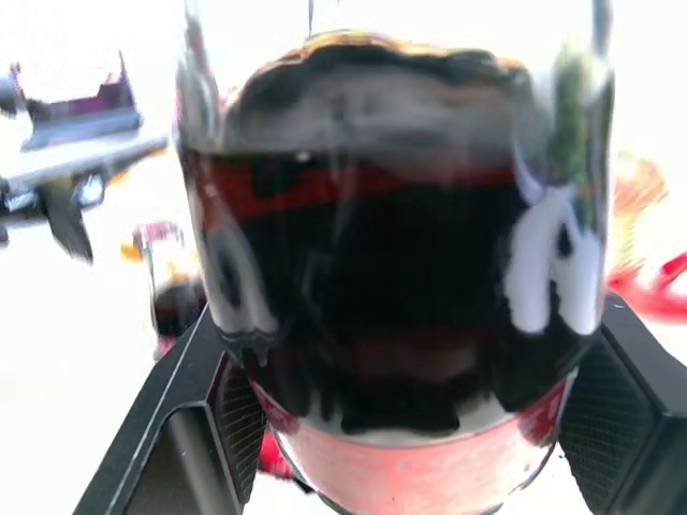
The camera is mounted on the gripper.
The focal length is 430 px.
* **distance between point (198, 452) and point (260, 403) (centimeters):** 1.1
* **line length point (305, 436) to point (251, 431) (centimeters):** 1.1
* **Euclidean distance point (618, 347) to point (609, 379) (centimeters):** 0.5
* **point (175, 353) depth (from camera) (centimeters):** 6.4
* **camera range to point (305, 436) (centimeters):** 6.1
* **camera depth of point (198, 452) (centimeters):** 6.0
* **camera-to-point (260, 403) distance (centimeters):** 6.7
